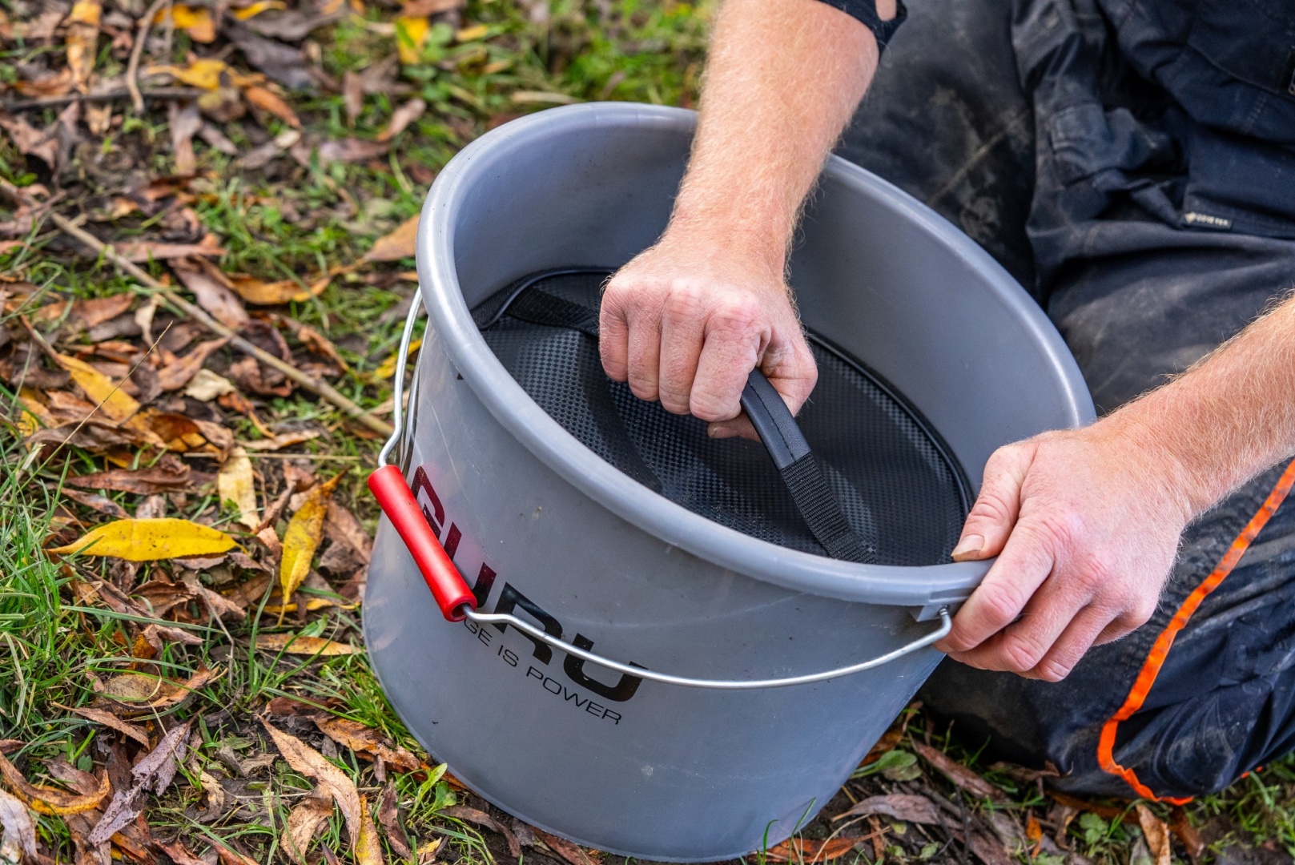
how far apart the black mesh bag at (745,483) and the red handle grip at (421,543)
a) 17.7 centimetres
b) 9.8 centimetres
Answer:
a
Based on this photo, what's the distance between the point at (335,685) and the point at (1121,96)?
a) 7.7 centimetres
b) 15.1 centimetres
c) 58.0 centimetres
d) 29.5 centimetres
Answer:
c
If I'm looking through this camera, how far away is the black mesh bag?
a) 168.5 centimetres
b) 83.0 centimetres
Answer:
b
